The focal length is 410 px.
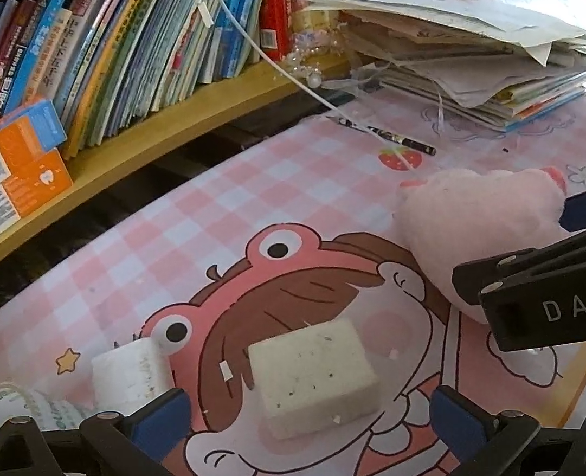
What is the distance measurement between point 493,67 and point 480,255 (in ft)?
0.833

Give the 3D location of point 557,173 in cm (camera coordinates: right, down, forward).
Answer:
(13.5, -3.8, 17.6)

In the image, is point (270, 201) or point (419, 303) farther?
point (270, 201)

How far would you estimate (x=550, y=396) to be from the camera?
16.6cm

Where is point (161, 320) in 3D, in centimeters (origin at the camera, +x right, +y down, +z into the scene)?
(-8.3, 5.0, 24.2)

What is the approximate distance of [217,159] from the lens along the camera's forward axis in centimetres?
51.0

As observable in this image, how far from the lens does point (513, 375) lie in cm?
17.9

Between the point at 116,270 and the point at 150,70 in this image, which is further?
the point at 150,70

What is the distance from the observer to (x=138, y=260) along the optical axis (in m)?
0.289

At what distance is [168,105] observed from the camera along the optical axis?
0.408 m

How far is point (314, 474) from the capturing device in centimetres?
16.0

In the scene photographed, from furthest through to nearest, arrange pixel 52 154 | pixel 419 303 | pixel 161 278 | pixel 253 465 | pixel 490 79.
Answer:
pixel 490 79 > pixel 52 154 > pixel 161 278 > pixel 419 303 > pixel 253 465

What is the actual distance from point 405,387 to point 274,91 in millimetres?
324

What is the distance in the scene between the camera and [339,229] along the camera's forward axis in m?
0.281

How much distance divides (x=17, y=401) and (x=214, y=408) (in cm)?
10.5

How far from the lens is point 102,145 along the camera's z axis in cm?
36.7

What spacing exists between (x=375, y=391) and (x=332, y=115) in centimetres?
32.4

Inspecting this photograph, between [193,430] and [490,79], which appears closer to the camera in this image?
[193,430]

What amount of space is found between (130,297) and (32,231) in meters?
0.127

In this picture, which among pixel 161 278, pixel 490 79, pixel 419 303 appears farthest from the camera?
pixel 490 79

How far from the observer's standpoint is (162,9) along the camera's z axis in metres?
0.347

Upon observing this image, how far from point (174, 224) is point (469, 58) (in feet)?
1.025

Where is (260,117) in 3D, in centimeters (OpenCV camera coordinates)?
(-3.8, -14.0, 45.2)
